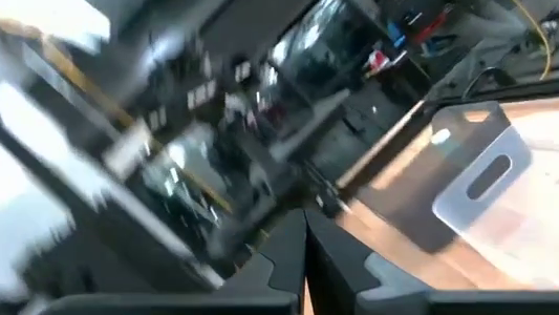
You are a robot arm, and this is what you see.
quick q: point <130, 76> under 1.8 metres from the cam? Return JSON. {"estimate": false}
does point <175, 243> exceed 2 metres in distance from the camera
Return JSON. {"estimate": true}
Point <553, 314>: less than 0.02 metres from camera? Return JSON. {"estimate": false}
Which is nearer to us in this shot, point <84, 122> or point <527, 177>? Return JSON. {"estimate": "point <527, 177>"}
